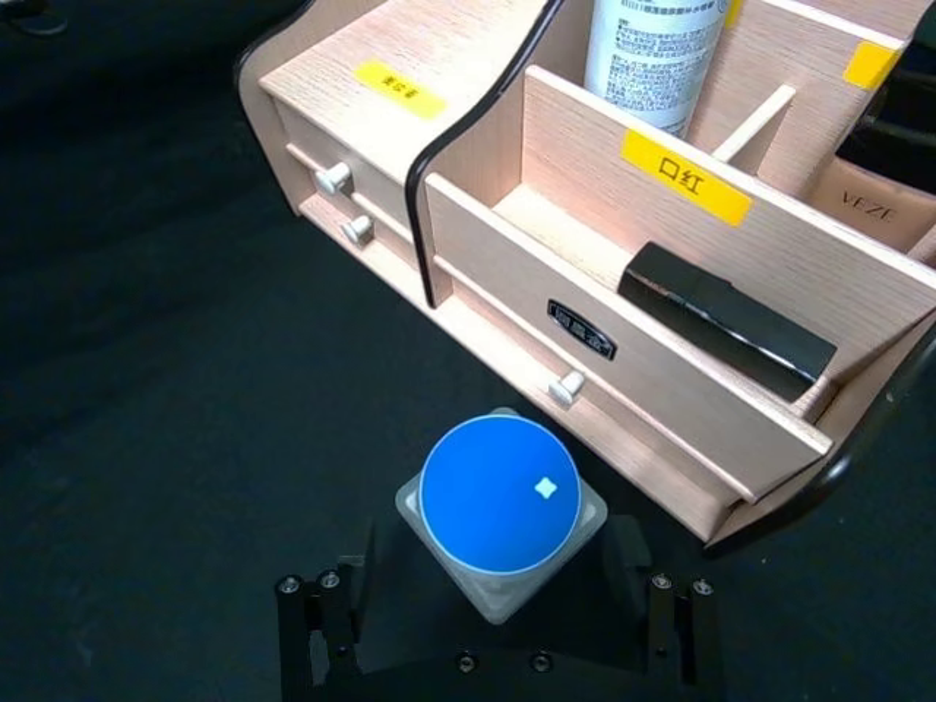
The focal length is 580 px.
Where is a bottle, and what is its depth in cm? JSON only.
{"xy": [651, 47], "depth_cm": 18.8}
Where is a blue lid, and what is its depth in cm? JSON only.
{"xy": [499, 483], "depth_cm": 19.3}
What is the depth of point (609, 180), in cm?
22.6
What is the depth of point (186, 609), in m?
0.23
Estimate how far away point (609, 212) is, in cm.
23.8
